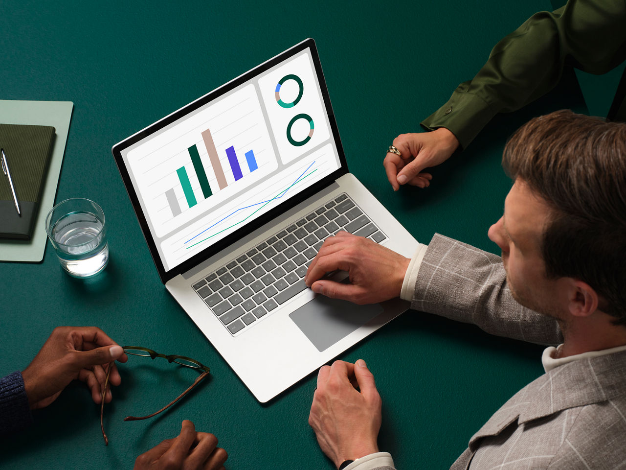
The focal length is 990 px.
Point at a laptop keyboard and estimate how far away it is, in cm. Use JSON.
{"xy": [279, 264], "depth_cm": 136.3}
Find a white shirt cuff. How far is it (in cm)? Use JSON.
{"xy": [413, 273], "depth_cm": 131.6}
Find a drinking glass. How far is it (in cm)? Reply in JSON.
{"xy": [78, 236], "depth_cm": 138.0}
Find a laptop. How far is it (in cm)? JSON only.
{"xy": [257, 219], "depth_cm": 138.7}
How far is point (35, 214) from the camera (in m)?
1.407
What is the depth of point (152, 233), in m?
1.295
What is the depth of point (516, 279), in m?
1.161
